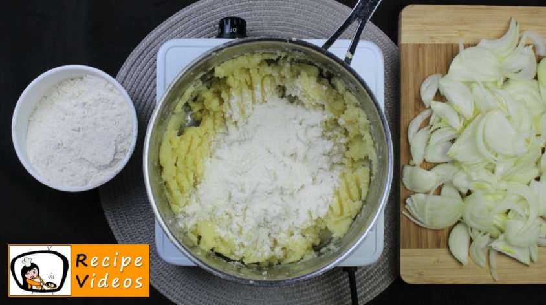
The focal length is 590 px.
**need width of the metal pot rim
[A] 213 millimeters [B] 111 millimeters**
A

**Please tell me whether the metal pot rim or the white ceramic bowl is farther from the camera.
[A] the white ceramic bowl [B] the metal pot rim**
A

**Let's figure out how wide the white ceramic bowl is.
[A] 83 millimeters [B] 56 millimeters [C] 38 millimeters [D] 123 millimeters**
D

**With the gripper opened to 60 millimeters, will the white flour pile @ x=268, y=176 fit between the fingers?
[A] No [B] Yes**
A

**depth from camera for the sliced onion @ x=460, y=242
[A] 630 millimeters [B] 371 millimeters**
A

**Check whether the width of the sliced onion @ x=460, y=242 is under 50 millimeters.
[A] No [B] Yes**
B

**Estimate the mashed potato's real width, not how big it looks in the image.
[A] 196 millimeters [B] 109 millimeters**
A

